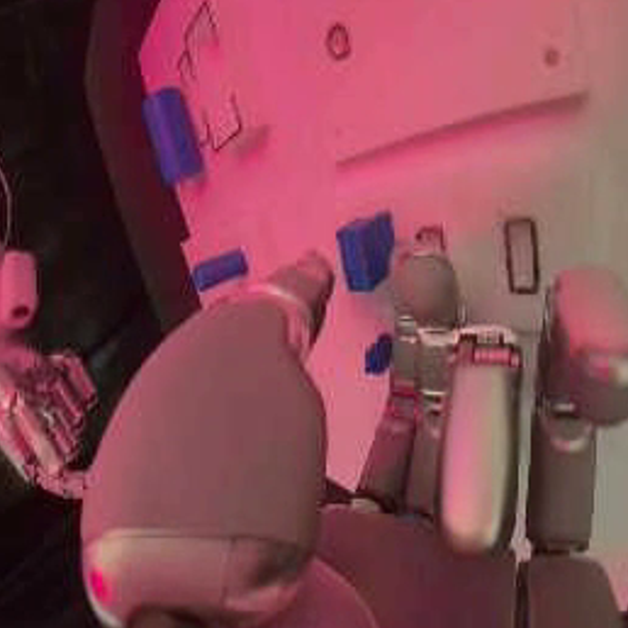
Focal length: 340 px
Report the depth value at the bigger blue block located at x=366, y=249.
13 cm
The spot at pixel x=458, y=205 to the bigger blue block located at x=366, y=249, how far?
4 cm
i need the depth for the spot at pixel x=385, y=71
11 cm
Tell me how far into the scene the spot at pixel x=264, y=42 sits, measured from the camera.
15 cm
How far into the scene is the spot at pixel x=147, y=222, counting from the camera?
39 cm
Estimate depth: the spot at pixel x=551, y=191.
9 cm
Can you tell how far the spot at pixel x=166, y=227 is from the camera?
35 cm
